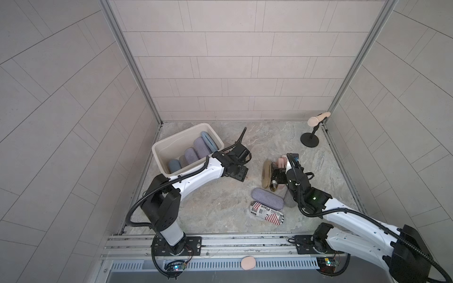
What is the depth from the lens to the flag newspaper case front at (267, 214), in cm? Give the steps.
Opposite edges: (250, 206), (284, 221)
Actual size ≈ 16.5 cm
Apparent size = sqrt((284 - 250)^2 + (221 - 206)^2) = 37 px
Focal length ≈ 170 px
Depth = focal length * actual size / apparent size = 170 * 16.5 / 37 = 75.8 cm
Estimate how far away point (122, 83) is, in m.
0.86
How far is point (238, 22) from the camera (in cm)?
80.3
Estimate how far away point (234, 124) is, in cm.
121.3
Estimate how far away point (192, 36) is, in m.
0.84
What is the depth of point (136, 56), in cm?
90.7
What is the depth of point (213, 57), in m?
0.92
